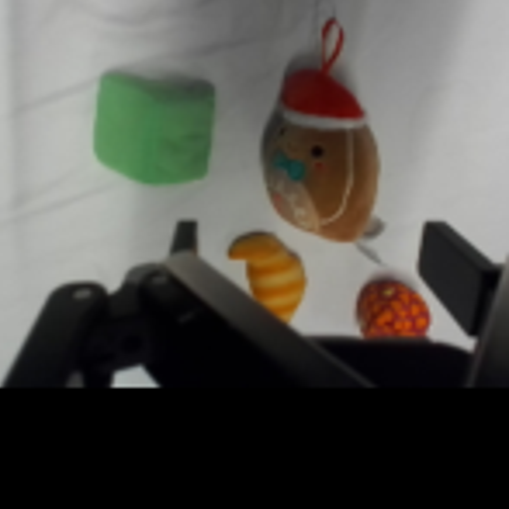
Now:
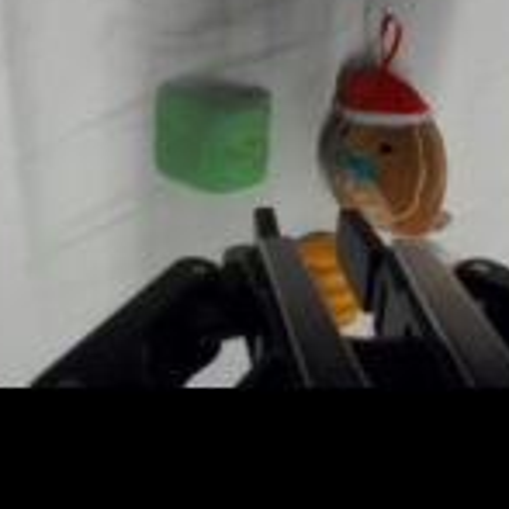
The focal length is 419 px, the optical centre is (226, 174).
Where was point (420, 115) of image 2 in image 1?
[355, 121]
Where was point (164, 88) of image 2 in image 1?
[107, 75]
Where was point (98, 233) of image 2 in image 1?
[35, 217]
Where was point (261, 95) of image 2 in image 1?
[205, 89]
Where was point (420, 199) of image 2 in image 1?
[347, 204]
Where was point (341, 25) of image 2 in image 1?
[288, 27]
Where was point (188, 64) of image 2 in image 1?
[134, 52]
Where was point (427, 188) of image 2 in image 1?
[355, 194]
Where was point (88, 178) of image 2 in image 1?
[26, 160]
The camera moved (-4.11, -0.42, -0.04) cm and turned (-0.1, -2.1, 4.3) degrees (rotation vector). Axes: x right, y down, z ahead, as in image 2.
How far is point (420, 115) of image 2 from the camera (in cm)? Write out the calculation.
In image 1: (355, 121)
Lens distortion: small
Without the rotation = (355, 121) rotated by (0.1, 2.1, -4.3) degrees = (368, 109)
Disparity in x = 368 - 420 = -52 px
Pixels from centre = 368 - 226 = 142 px
Depth = (focal length * move right - pixels from centre * move ahead) / disparity = (419 * (-4.11) - 142 * (-0.04)) / (-52) = (-1722.09 - (-5.68)) / (-52) = -1716.41 / (-52) = 33.0 cm
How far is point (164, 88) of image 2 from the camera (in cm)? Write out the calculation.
In image 1: (107, 75)
Lens distortion: small
Without the rotation = (107, 75) rotated by (0.1, 2.1, -4.3) degrees = (116, 84)
Disparity in x = 116 - 164 = -48 px
Pixels from centre = 116 - 226 = -110 px
Depth = (focal length * move right - pixels from centre * move ahead) / disparity = (419 * (-4.11) - (-110) * (-0.04)) / (-48) = (-1722.09 - 4.4) / (-48) = -1726.49 / (-48) = 36.0 cm
